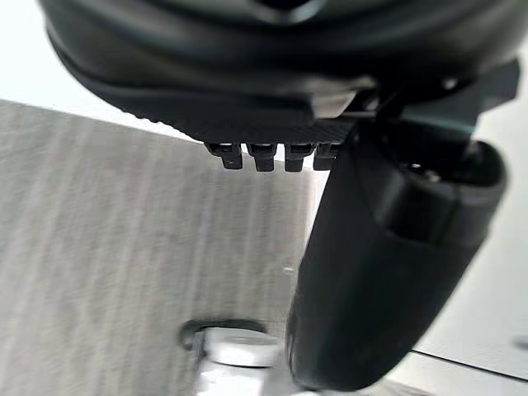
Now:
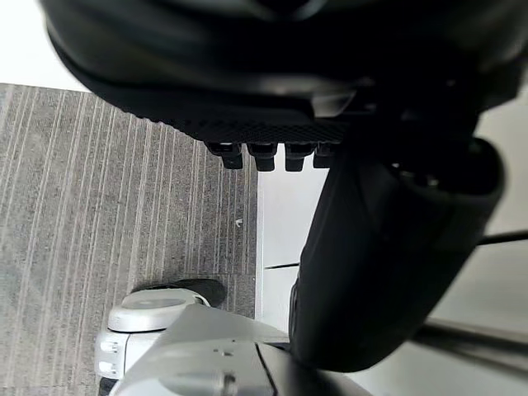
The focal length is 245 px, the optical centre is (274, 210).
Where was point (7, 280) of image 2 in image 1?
[62, 317]
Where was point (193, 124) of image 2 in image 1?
on the gripper
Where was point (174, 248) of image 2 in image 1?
[226, 292]
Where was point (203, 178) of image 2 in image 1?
[258, 224]
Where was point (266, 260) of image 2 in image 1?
hidden
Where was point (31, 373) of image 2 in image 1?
out of view
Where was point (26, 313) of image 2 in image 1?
[78, 353]
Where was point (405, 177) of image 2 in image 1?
on the gripper
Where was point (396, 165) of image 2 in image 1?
on the gripper
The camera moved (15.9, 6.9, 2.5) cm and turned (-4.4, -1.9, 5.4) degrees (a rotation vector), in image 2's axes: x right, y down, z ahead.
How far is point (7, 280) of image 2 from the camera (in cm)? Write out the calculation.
In image 1: (62, 317)
Lens distortion: too large to triangulate
Estimated depth ≈ 49.1 cm
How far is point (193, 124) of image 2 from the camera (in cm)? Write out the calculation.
In image 1: it moves with the camera, so can't triangulate
Estimated depth ≈ 6.0 cm
